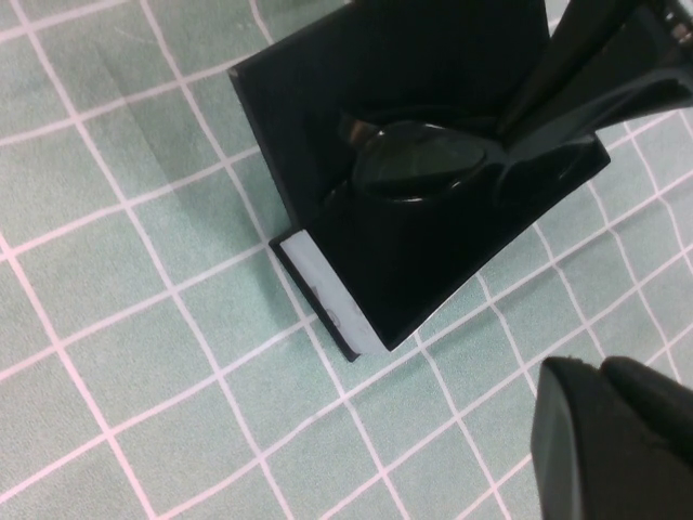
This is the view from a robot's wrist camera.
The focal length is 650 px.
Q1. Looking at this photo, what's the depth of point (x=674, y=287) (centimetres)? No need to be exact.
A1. 39 cm

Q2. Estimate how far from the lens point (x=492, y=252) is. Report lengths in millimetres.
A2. 295 mm

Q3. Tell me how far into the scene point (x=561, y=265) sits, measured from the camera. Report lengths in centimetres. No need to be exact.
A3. 35 cm

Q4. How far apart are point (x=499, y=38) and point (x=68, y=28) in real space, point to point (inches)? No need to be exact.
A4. 7 in

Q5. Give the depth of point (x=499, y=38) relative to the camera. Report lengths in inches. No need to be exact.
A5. 11 in

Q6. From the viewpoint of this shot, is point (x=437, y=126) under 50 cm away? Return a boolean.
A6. True

